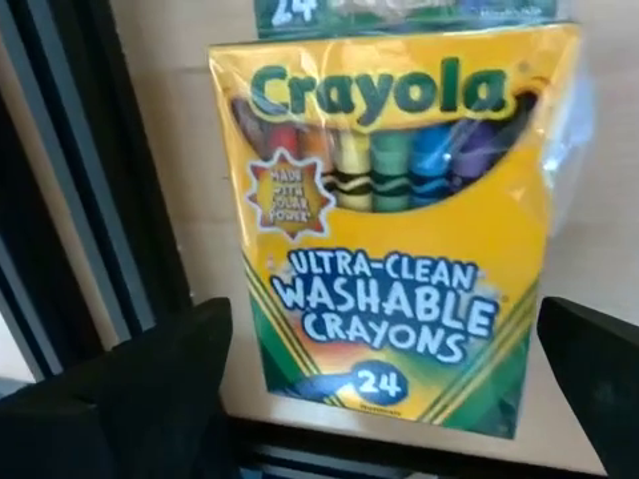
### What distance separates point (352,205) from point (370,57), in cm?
3.0 centimetres

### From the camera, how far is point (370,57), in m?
0.081 metres

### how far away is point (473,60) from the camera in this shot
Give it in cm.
7.6 centimetres

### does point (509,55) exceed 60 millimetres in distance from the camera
yes

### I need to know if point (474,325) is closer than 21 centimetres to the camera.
yes

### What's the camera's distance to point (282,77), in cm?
8.9 centimetres

